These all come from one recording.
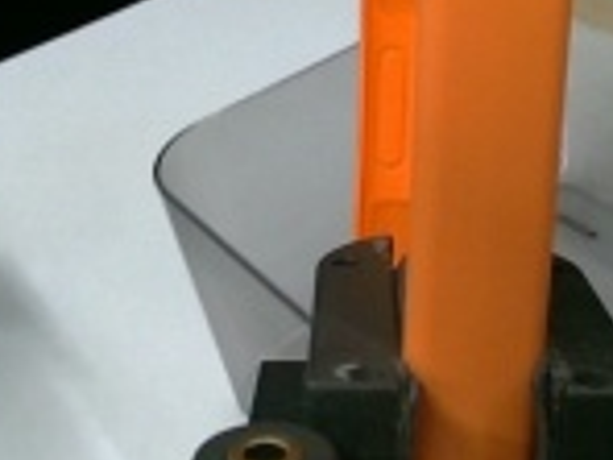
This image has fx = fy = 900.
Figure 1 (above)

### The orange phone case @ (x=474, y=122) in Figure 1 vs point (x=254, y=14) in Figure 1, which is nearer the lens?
the orange phone case @ (x=474, y=122) in Figure 1

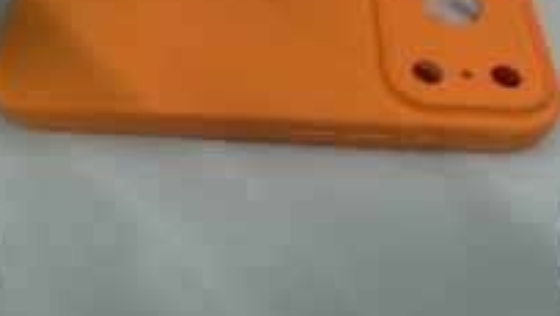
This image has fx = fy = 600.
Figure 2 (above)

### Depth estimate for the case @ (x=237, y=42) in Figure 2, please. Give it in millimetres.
161 millimeters

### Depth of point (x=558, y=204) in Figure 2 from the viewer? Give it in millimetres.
155 millimeters

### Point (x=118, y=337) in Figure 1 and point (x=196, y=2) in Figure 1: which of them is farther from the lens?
point (x=196, y=2) in Figure 1

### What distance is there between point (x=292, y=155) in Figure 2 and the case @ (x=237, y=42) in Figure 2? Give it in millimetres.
34 millimeters

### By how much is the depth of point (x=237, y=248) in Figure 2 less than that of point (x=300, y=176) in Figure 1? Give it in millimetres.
143 millimeters

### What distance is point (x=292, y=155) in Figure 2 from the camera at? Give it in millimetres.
157 millimeters

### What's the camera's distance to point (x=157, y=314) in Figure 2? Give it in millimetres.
133 millimeters

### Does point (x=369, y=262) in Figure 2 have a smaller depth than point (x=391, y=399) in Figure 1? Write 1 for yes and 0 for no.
0

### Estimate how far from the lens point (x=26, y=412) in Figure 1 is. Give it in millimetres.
322 millimeters

